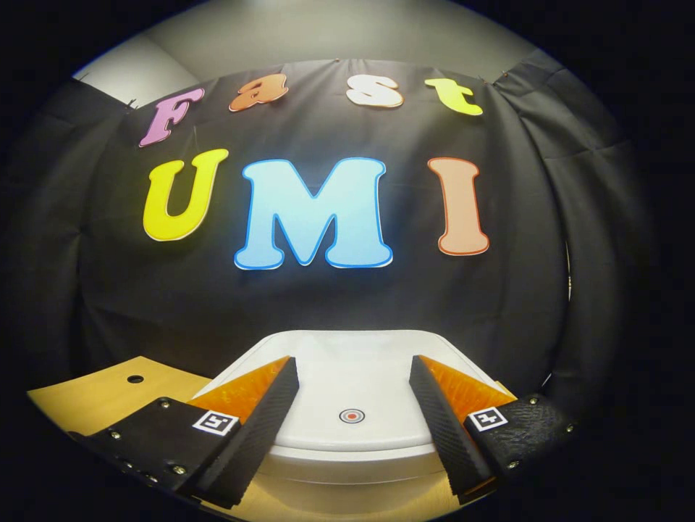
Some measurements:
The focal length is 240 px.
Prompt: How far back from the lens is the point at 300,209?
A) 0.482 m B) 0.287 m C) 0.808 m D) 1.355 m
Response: A

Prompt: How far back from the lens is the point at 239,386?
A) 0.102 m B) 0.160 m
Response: A

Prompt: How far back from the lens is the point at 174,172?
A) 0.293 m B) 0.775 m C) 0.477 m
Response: C

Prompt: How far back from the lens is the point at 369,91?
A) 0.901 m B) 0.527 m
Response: B

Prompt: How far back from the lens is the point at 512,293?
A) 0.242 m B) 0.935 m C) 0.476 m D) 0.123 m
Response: C

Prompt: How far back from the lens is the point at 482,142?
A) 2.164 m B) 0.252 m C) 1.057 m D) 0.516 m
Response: D

